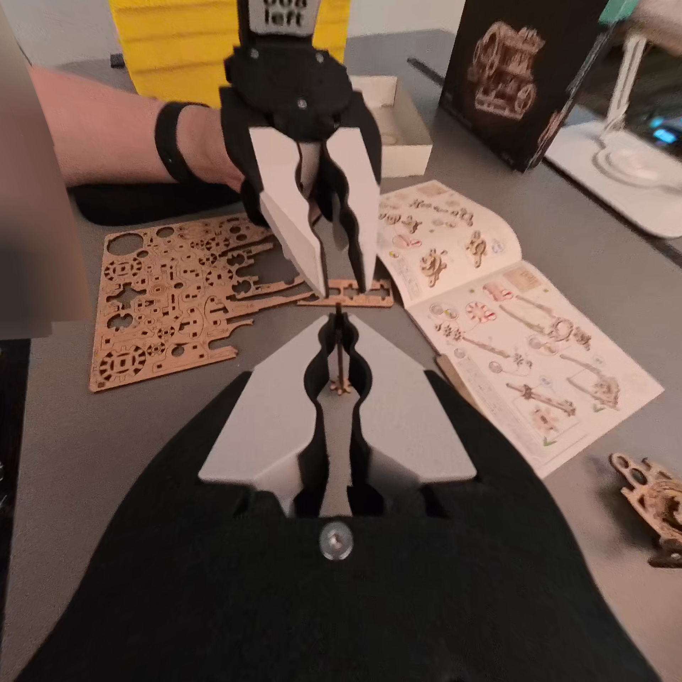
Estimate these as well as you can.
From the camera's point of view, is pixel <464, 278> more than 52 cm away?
No
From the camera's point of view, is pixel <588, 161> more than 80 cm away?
No
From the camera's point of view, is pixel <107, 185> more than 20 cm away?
Yes
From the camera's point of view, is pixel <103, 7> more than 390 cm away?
No
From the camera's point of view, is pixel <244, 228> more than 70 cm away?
No
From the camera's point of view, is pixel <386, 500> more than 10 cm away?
No
